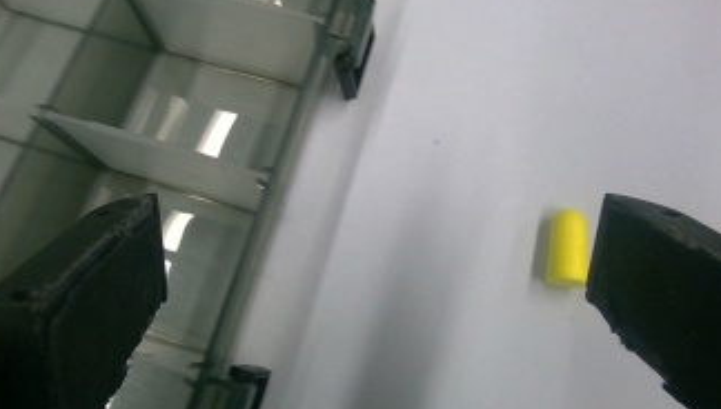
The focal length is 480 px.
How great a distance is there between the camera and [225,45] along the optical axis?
0.158m

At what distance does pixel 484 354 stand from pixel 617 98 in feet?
0.351

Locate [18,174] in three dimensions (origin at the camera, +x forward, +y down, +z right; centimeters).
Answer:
(12.2, -0.8, -9.1)

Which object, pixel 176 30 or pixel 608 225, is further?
pixel 176 30

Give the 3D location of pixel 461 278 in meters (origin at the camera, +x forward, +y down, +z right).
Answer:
(0.161, 0.024, 0.033)

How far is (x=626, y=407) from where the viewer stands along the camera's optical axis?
0.155 m

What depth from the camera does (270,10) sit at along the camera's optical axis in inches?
5.31

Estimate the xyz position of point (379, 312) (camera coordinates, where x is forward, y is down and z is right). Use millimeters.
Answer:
(157, 34, 6)

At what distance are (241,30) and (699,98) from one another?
0.169m

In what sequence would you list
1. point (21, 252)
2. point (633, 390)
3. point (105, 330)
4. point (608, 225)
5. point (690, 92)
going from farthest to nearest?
point (690, 92), point (633, 390), point (21, 252), point (608, 225), point (105, 330)

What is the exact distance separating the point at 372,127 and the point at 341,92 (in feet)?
0.058

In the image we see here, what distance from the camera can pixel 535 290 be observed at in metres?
0.162

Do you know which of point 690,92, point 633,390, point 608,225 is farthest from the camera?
point 690,92

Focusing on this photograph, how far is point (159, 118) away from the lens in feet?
0.544

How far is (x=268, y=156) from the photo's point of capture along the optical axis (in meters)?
0.166

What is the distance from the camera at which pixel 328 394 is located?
15.0cm

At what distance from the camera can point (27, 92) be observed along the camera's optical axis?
16.6 cm

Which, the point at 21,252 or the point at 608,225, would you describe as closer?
the point at 608,225

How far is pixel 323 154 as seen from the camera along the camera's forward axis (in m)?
0.169

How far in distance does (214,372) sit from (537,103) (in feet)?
0.466

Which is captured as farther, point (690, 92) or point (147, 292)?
point (690, 92)

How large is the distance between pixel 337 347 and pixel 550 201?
0.289 feet

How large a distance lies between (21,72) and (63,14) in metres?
0.026
